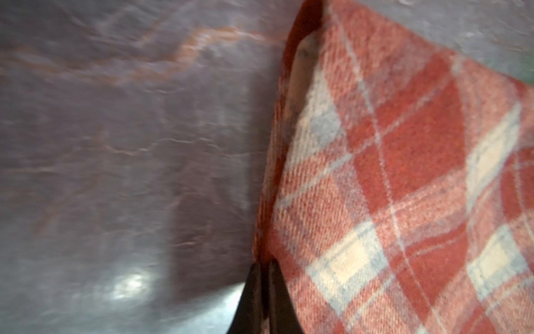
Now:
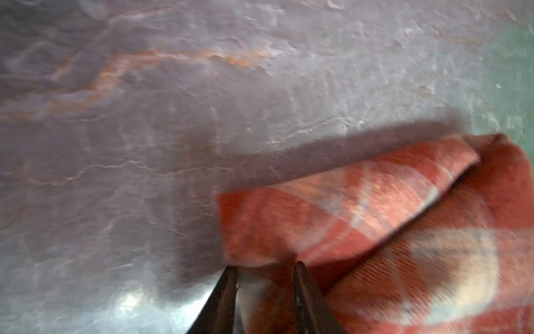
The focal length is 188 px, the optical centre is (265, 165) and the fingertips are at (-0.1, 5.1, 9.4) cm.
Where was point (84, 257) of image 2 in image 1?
[150, 231]
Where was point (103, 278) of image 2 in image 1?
[165, 254]
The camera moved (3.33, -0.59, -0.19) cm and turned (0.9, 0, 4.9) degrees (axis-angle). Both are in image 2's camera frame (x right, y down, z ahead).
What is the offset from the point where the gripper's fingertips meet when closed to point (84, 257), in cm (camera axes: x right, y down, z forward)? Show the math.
In image 1: (150, 231)
Lens distortion: small
Without the rotation = (150, 231) rotated by (-0.9, 0, -4.9) degrees = (156, 244)
Disparity in x = 156 - 84 = 72 px
Pixels from centre = 156 - 265 = -109 px
Depth = (focal length * move right - pixels from centre * move ahead) / disparity = (188 * 3.33 - (-109) * (-0.19)) / 72 = (626.04 - 20.71) / 72 = 605.33 / 72 = 8.4 cm
Right of the camera: about -8.1 cm
Down from the camera: about 3.8 cm
From the fingertips = (right, down, depth) - fingertips = (-8.1, 3.8, 8.4) - (-0.1, 5.1, 9.4) = (-8.0, -1.3, -1.0) cm
Between the fingers? no
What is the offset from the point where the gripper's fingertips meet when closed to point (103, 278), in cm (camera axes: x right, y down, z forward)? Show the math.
In image 1: (165, 254)
Lens distortion: small
Without the rotation = (165, 254) rotated by (-0.9, 0, -4.9) degrees = (172, 266)
Disparity in x = 172 - 103 = 69 px
Pixels from centre = 172 - 265 = -93 px
Depth = (focal length * move right - pixels from centre * move ahead) / disparity = (188 * 3.33 - (-93) * (-0.19)) / 69 = (626.04 - 17.67) / 69 = 608.37 / 69 = 8.8 cm
Right of the camera: about -7.6 cm
Down from the camera: about 5.0 cm
From the fingertips = (right, down, depth) - fingertips = (-7.6, 5.0, 8.8) - (-0.1, 5.1, 9.4) = (-7.5, -0.1, -0.6) cm
Between the fingers? no
